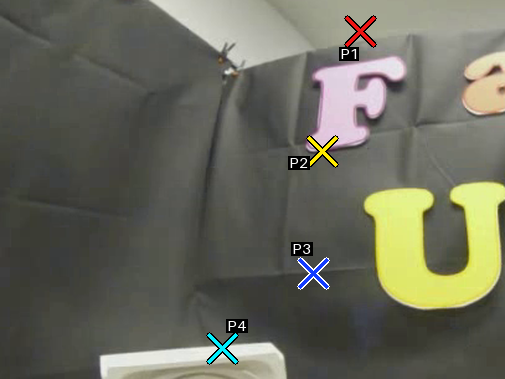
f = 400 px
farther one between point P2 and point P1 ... point P1
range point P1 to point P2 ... 2210 millimeters
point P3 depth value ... 1000 millimeters
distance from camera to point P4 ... 496 millimeters
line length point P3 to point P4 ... 546 millimeters
